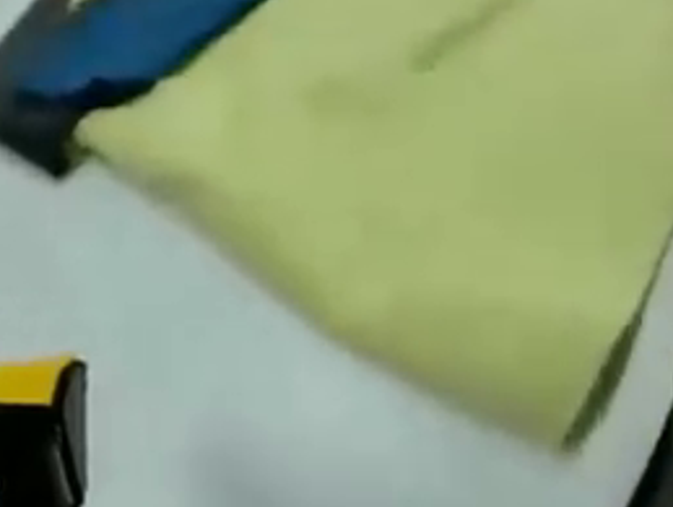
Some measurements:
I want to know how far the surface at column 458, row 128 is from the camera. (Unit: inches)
roughly 8.0 inches
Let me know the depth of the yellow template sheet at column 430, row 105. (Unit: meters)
roughly 0.213 meters
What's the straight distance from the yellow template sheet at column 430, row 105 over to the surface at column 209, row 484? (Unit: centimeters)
roughly 16.1 centimeters
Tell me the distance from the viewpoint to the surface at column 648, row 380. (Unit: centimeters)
roughly 14.4 centimeters
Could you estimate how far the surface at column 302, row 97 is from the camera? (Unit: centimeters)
roughly 22.8 centimeters
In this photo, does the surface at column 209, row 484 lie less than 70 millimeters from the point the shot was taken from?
no
